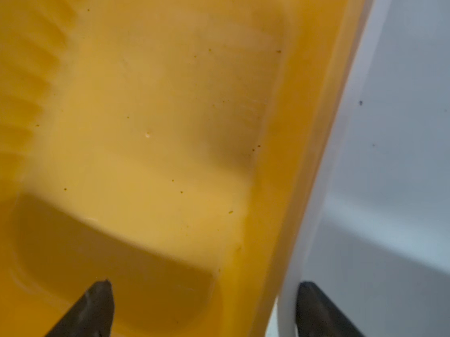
Prompt: how far to strafe and how far to raise or lower to aim at the yellow-orange tub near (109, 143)
In cm, please. Answer in a sentence.
Response: The lateral and vertical move bringing the gripper in line with the yellow-orange tub is 6.2 cm to the left and 1.2 cm up.

